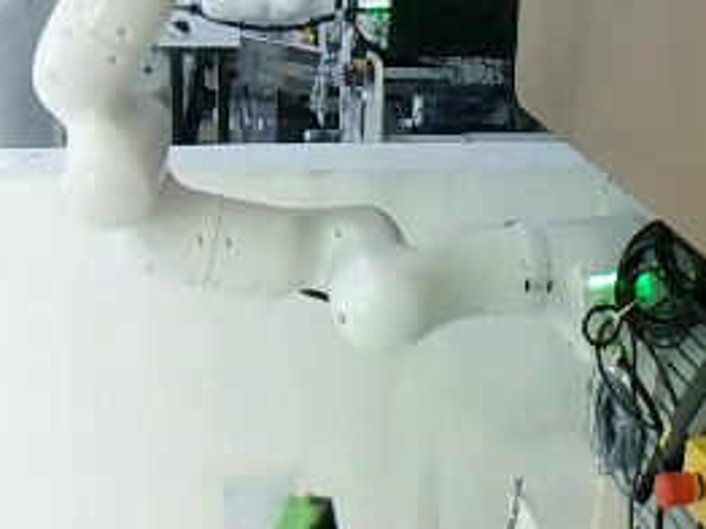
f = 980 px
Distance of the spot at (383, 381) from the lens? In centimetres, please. Approximately 211.3 centimetres.
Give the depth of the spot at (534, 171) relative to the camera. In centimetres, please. Approximately 210.0 centimetres.
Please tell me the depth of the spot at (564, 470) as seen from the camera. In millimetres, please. Roughly 2223 millimetres from the viewpoint.
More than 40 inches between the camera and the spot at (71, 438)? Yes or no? Yes
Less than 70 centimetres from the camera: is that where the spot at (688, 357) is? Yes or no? No
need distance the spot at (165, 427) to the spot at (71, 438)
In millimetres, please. Around 218 millimetres.
